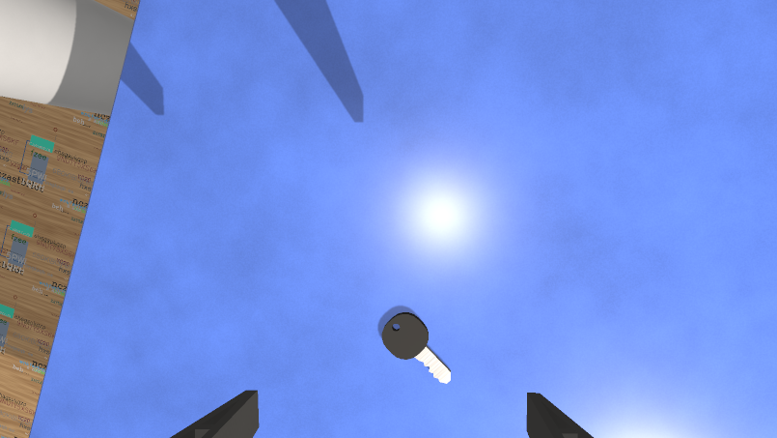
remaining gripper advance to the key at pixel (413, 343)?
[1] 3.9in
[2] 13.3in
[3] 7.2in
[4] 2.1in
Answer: 1
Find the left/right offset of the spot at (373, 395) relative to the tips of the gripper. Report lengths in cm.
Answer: 1.7cm left
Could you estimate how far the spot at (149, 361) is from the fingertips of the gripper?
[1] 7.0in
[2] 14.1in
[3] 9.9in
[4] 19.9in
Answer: 1
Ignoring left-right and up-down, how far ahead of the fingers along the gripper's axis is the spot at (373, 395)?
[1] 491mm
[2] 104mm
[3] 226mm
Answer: 2
